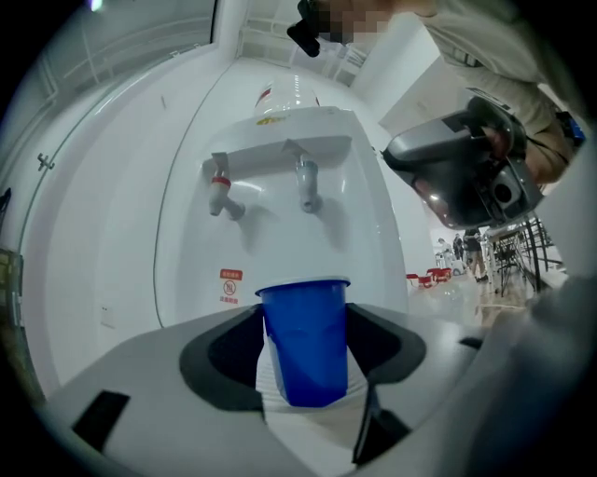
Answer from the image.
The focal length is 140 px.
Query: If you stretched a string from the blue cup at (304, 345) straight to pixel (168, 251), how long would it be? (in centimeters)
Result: 50.4 centimeters
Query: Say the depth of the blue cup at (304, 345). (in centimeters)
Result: 6.4 centimeters
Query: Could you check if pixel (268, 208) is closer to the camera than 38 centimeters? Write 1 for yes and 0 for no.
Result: 1
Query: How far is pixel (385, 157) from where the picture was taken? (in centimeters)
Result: 11.0 centimeters
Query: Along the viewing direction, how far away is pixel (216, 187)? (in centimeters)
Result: 14.4 centimeters
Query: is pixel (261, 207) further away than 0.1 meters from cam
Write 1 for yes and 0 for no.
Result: 1
